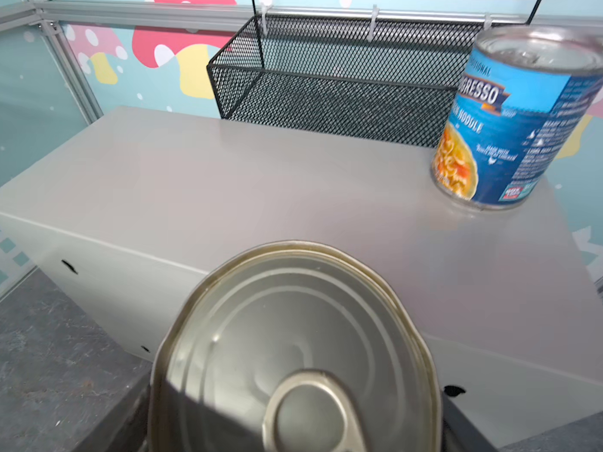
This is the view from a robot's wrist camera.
Depth to the spot at pixel (486, 258), please. (Unit: inches) Number only.
=> 9.0
Next: depth of the spot at pixel (295, 8) minus depth of the spot at pixel (190, 309). (Unit: inches) Number only.
=> 13.2
Estimate the distance from the camera to the spot at pixel (97, 404). (Unit: inches) Number only.
=> 18.6
I'd like to know the distance between the spot at pixel (567, 388) and the spot at pixel (295, 8). (Unit: inches) Number only.
=> 19.5
How far is the spot at pixel (97, 404) to the spot at pixel (393, 40) (inches)? Number only.
=> 27.6
How far away does the spot at pixel (431, 257) sit from the point where this was shot (inches)? Number only.
=> 9.0
Tell me how far into the scene the spot at pixel (393, 40) sits, measured from the camera. (Unit: inches) Number only.
=> 15.8
From where this photo was taken, how far away is the spot at pixel (567, 388) (inches)? Number only.
=> 7.4
